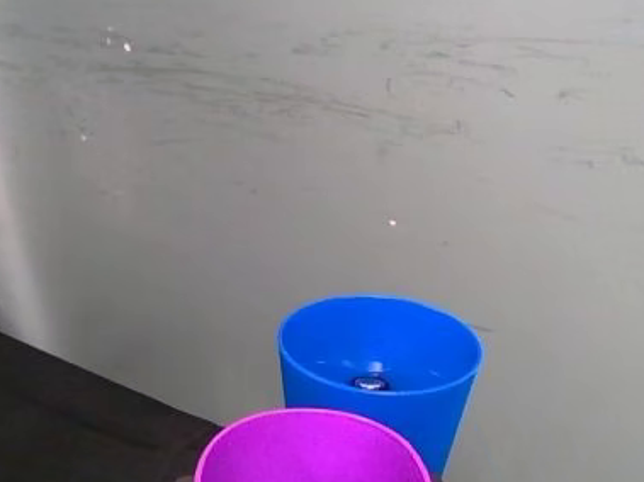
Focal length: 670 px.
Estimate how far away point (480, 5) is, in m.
0.531
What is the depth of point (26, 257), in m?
1.012
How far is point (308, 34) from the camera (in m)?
0.617
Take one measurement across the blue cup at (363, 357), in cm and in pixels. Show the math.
Real size ≈ 6.2 cm
Endpoints: (284, 322), (464, 403)
Apparent size = sqrt((464 - 284)^2 + (403 - 322)^2) = 197 px
